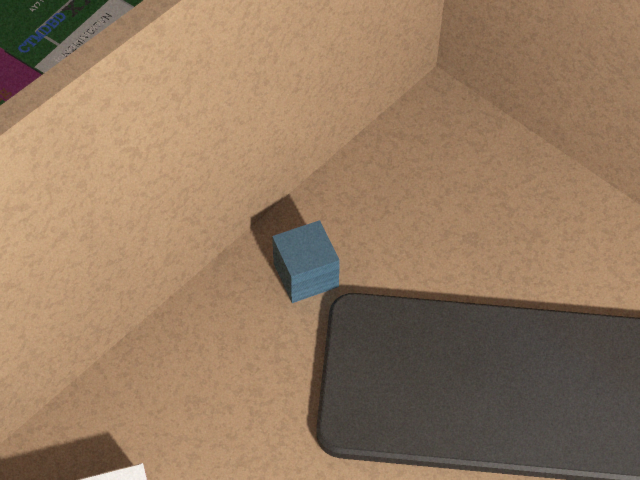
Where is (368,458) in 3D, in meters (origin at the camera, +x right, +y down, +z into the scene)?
(0.020, 0.089, 0.539)

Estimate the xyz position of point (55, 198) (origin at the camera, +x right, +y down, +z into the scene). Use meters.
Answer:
(-0.093, -0.015, 0.470)

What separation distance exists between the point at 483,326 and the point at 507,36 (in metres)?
0.135

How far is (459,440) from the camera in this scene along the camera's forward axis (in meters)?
0.540

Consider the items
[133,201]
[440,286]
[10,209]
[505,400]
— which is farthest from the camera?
[440,286]

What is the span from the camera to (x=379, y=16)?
1.899 ft

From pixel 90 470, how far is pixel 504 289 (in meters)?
0.195

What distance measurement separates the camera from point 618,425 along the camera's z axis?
544 millimetres

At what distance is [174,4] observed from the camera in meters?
0.455

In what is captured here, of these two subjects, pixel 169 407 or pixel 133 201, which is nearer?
pixel 133 201

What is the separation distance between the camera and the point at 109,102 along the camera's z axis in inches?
18.10

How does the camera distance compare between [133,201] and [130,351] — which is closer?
[133,201]

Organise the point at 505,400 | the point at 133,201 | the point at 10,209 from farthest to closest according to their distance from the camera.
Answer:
the point at 505,400 → the point at 133,201 → the point at 10,209

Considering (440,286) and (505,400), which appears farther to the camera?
(440,286)

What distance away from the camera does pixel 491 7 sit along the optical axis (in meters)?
0.598

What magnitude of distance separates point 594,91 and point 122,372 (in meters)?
0.239

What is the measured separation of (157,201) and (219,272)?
0.246ft

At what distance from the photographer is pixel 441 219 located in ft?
1.997

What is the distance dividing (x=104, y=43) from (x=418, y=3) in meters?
0.199

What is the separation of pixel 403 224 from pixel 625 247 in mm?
101

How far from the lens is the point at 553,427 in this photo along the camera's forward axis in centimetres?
54.3

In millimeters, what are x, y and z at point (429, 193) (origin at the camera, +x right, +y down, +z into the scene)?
(51, -22, 617)

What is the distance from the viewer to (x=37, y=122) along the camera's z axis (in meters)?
0.435
